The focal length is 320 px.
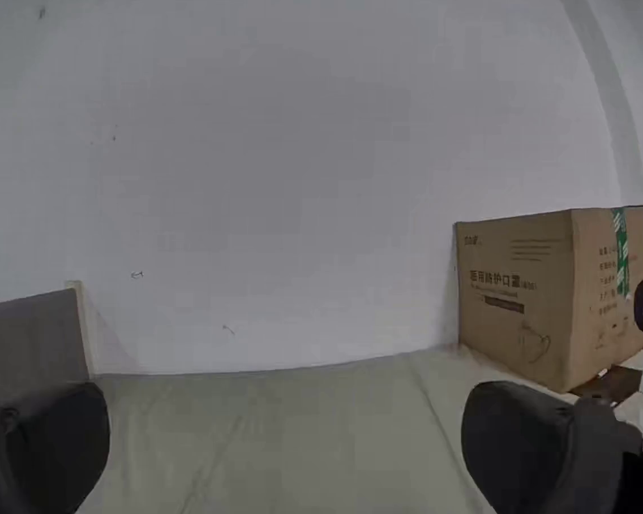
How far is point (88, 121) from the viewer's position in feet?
3.252

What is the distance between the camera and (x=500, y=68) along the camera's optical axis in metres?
1.278

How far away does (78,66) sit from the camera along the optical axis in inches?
37.74

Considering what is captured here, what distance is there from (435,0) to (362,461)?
73.58 inches

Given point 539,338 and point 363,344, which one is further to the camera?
point 363,344

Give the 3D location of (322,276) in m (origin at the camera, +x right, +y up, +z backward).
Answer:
(0.004, -0.073, -1.183)

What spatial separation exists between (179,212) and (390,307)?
2.871 feet

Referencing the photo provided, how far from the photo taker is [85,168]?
3.288 feet

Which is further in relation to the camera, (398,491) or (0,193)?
(0,193)

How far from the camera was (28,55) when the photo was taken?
88.7 centimetres

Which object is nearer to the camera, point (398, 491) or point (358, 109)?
point (398, 491)

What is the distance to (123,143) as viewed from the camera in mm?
1029

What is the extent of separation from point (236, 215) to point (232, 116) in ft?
1.247

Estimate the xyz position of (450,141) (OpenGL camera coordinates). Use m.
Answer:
(0.556, 0.480, -1.247)

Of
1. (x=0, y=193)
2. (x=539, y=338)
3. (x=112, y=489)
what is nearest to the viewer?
(x=112, y=489)

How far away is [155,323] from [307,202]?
2.402 feet

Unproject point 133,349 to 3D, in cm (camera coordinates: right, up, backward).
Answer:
(-71.4, -37.2, -106.9)

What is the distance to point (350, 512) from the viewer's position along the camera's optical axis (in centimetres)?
43.7

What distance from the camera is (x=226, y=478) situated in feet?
1.730

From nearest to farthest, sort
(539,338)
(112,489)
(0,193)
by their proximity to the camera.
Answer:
(112,489) → (539,338) → (0,193)

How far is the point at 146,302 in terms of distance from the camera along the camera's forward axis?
1.075 meters

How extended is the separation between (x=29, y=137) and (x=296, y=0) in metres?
1.342

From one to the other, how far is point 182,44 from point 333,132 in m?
0.736
